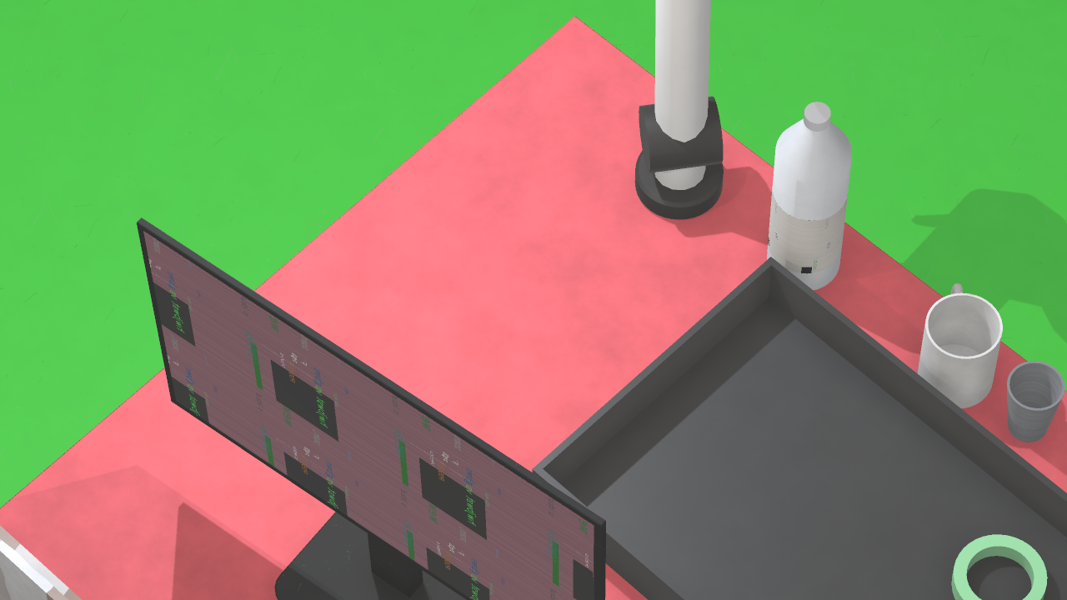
**Question:** Based on this photo, what's the distance between the mug located at (961, 347) and the bottle located at (810, 197)?
**Answer:** Approx. 0.28m.

**Question:** The spot at pixel (1037, 252) and the cup located at (1033, 399): which one is nearer to the camera?
**Answer:** The cup located at (1033, 399).

**Question:** What distance is the bottle located at (810, 197) from the camera at?
**Answer:** Approx. 4.13m.

**Question:** How far away from the viewer does the mug located at (961, 347) sit?
**Answer:** Approx. 4.25m.

